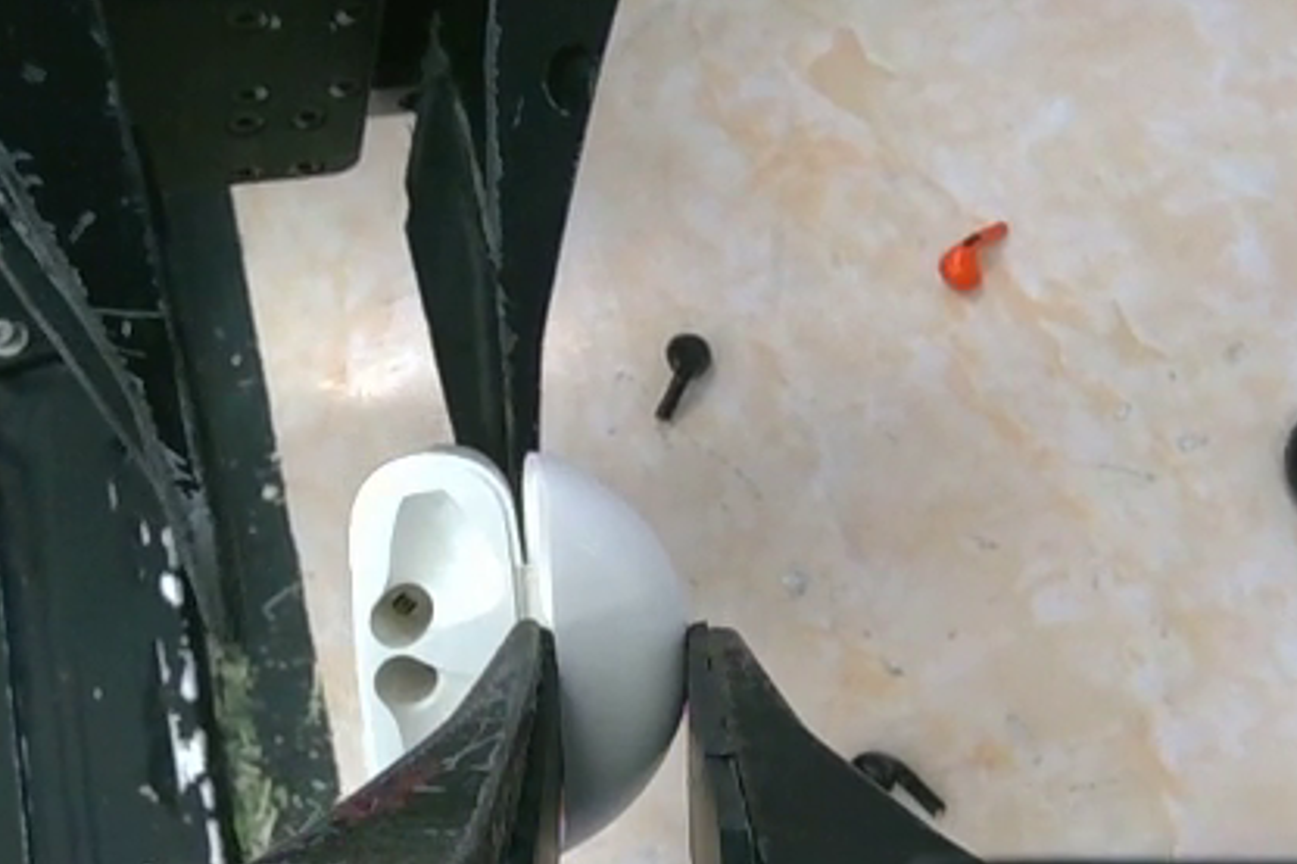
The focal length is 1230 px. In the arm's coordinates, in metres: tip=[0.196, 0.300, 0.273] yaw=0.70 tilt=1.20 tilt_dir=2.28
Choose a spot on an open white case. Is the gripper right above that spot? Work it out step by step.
Open white case: at (422, 625)
Where the gripper would land: (639, 647)
Error right in the picture ≈ -0.026 m
Error up in the picture ≈ 0.003 m
Picture right, in the arm's axes = (cos(yaw), sin(yaw)) = (cos(0.70), sin(0.70)) = (0.765, 0.644)
Picture up, in the arm's axes = (-sin(yaw), cos(yaw)) = (-0.644, 0.765)
Move = error right × picture right + error up × picture up = -0.026 × (0.765, 0.644) + 0.003 × (-0.644, 0.765) = (-0.022, -0.014) m
New position = tip + move = (0.196, 0.300) + (-0.022, -0.014) = (0.174, 0.286) m
Length of the move = √((-0.022)² + (-0.014)²) = 0.026 m
Lined up (within 0.02 m)? 0.026 ≥ 0.02, so no
